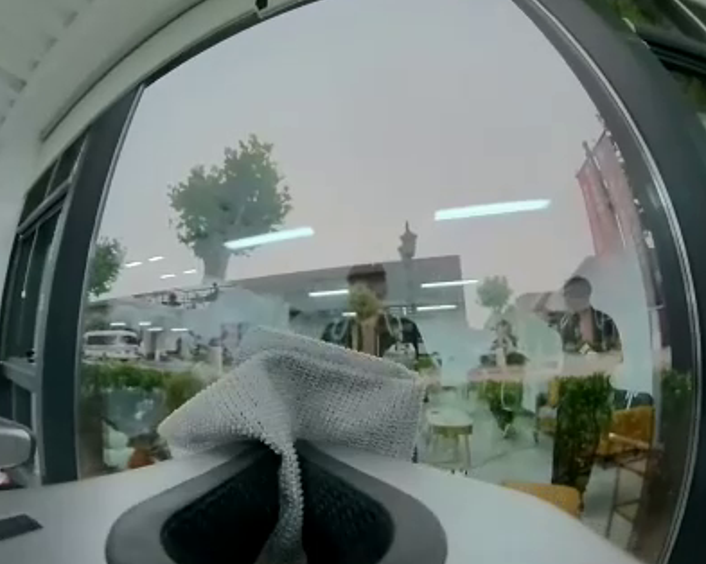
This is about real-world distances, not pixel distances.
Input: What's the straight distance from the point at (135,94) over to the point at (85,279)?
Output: 37.5 in
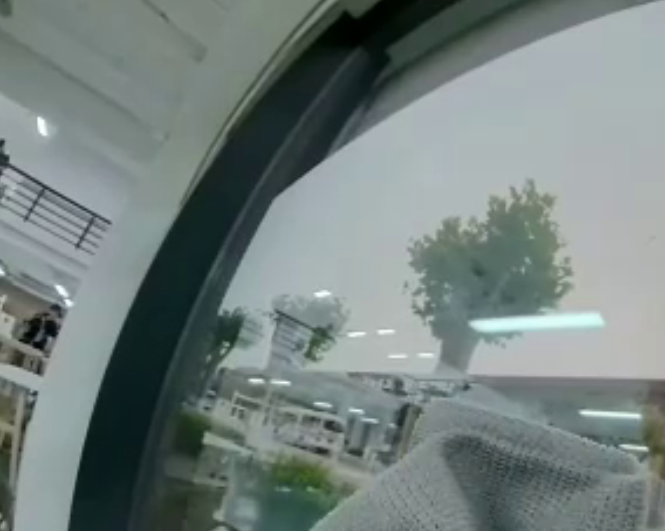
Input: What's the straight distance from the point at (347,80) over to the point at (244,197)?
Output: 21.2 in
